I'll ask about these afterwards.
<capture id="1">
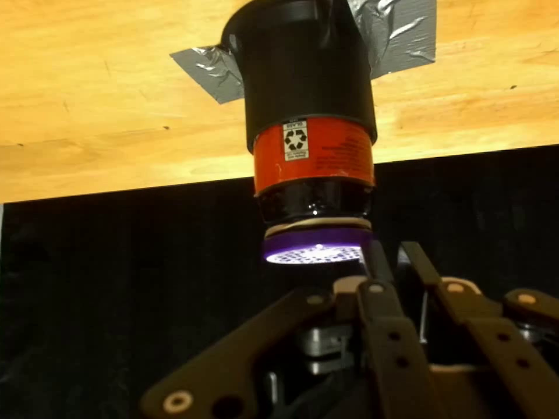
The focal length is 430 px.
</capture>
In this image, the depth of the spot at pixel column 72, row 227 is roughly 87 centimeters.
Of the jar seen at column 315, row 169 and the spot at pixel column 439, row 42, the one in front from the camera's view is the jar seen at column 315, row 169.
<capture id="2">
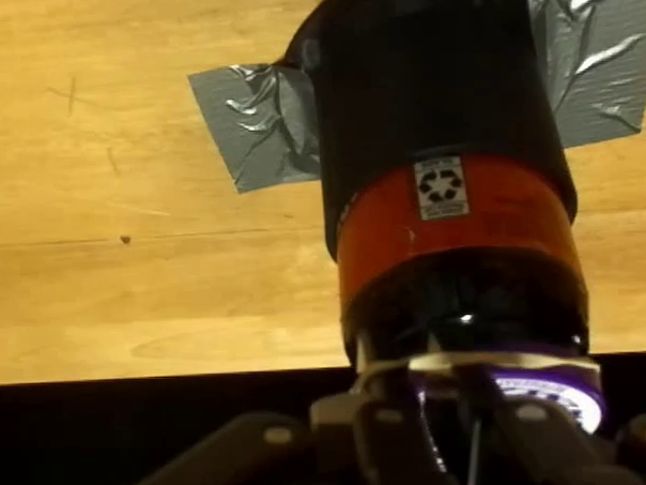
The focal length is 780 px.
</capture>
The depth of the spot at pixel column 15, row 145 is 31 centimeters.
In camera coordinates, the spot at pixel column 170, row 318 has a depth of 44 centimeters.
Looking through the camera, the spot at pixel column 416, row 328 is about 21 centimeters away.
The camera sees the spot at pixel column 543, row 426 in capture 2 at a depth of 12 centimeters.
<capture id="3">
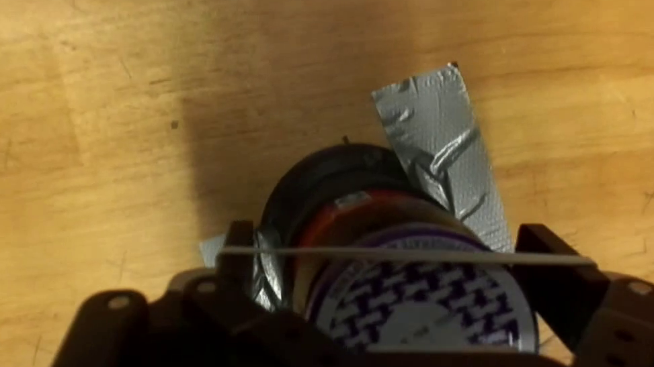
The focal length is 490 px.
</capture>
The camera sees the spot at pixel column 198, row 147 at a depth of 26 centimeters.
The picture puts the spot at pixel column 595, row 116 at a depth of 27 centimeters.
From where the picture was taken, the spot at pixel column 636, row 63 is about 27 centimeters away.
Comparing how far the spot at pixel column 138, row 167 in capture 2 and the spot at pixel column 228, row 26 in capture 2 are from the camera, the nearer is the spot at pixel column 228, row 26 in capture 2.
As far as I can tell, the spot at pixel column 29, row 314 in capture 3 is 27 centimeters from the camera.
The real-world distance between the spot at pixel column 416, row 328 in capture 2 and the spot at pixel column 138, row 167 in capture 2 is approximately 17 centimeters.
